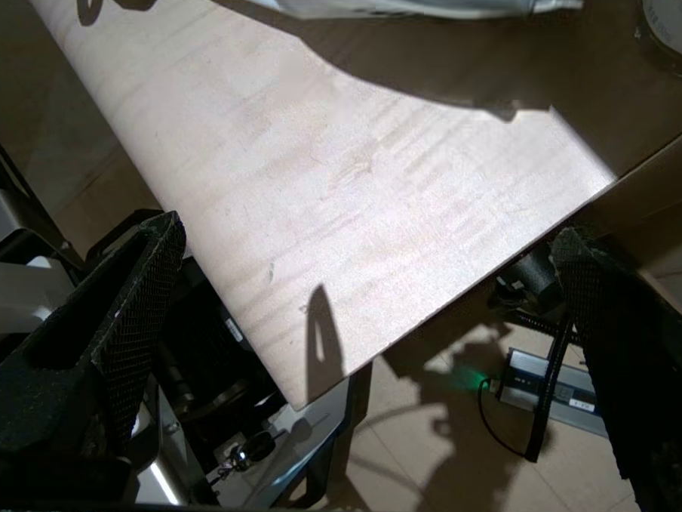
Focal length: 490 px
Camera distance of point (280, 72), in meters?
0.287 m
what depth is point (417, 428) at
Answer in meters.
1.075 m
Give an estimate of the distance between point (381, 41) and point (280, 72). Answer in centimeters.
6.1 cm
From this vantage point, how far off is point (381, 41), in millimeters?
274 mm
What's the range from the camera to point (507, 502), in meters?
1.012 m
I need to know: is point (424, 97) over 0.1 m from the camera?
yes
